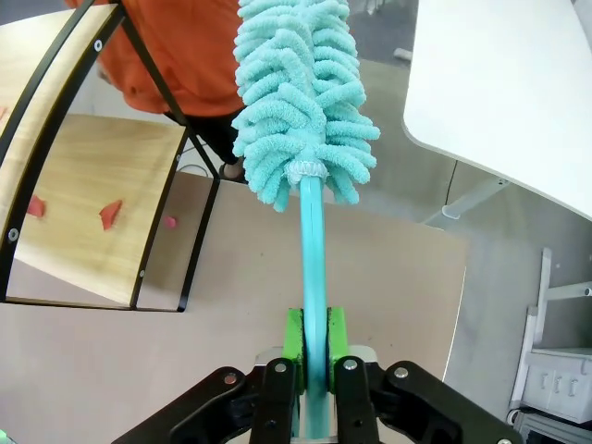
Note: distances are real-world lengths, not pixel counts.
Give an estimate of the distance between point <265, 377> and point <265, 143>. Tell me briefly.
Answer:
Roughly 8.7 centimeters.
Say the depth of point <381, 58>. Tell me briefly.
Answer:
Maybe 157.1 centimeters.
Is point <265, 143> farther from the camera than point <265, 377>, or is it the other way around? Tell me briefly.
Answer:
Point <265, 143>.
